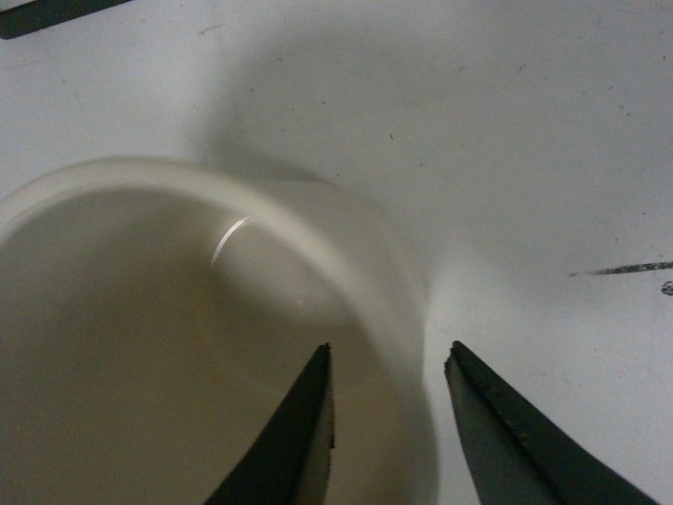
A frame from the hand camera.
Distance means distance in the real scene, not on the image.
Give me the direct distance from pixel (649, 268) to pixel (196, 290). A rough figure will do.
Answer:
~149mm.
please estimate depth for pixel (464, 245)
A rough figure will do.
Answer:
~140mm.
How far does the camera sit from pixel (2, 121)? A rough figure will do.
Answer:
~172mm.
Along the viewing direction, how far away is pixel (196, 290)? A rough figure will do.
Answer:
~148mm.
Depth reading at pixel (536, 314)? A rough figure will do.
Answer:
~138mm.
Find the distance between pixel (649, 268) and the camera. A rough figure will do.
Answer:
~130mm.
